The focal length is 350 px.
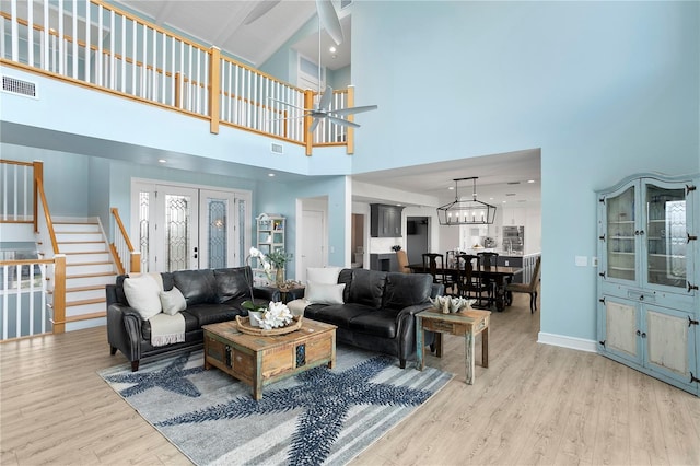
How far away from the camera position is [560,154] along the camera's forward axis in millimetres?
4344

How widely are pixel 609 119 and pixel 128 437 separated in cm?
549

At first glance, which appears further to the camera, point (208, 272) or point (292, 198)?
point (292, 198)

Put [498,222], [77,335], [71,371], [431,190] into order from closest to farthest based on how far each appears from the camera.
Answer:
[71,371] < [77,335] < [431,190] < [498,222]

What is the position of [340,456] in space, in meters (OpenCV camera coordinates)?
(-0.06, 1.41, 2.20)

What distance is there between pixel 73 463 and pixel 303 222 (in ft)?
20.4

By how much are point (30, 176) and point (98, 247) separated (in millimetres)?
1864

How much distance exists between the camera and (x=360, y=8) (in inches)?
258

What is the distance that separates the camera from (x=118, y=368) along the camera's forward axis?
3.62 meters

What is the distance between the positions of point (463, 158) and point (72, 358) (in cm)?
551

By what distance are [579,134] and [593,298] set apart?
197 cm

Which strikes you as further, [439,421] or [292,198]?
[292,198]

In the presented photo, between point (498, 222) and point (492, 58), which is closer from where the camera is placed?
point (492, 58)

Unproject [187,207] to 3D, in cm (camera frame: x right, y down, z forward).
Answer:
(-357, -57, 766)

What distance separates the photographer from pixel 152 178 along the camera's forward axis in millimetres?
7035

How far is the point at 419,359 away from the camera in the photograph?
357 centimetres

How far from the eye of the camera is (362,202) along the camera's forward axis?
919cm

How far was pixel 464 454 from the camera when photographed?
2.24 metres

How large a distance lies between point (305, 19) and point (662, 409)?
9018 millimetres

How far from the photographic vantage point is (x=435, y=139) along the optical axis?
211 inches

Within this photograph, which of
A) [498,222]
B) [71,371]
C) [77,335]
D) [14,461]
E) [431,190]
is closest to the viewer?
[14,461]

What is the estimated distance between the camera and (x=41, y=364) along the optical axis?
12.1ft

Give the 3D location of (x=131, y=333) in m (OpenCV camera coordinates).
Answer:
(-2.16, 0.99, 3.44)
